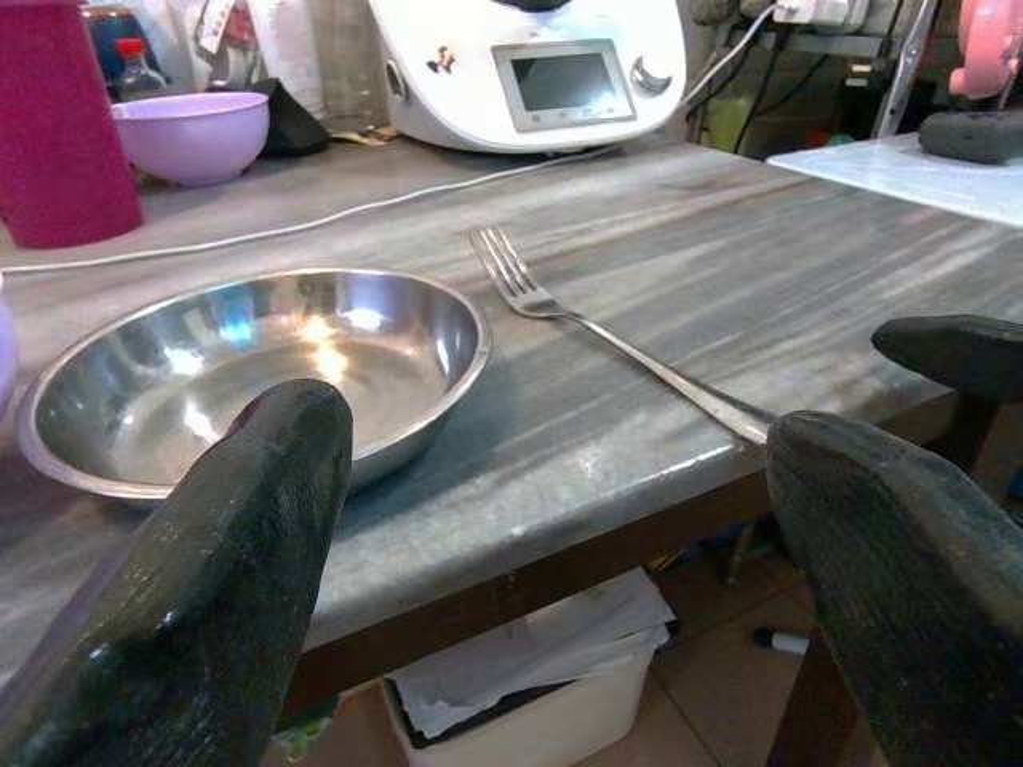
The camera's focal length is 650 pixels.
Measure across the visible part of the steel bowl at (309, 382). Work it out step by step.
Physical size ≈ 15.5 cm
Edge pixels: (20, 404), (483, 369)
Size in the image = √((483 - 20)² + (404 - 369)²) = 464 px
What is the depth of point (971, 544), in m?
0.063
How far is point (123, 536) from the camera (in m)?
0.204
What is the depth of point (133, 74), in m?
0.592
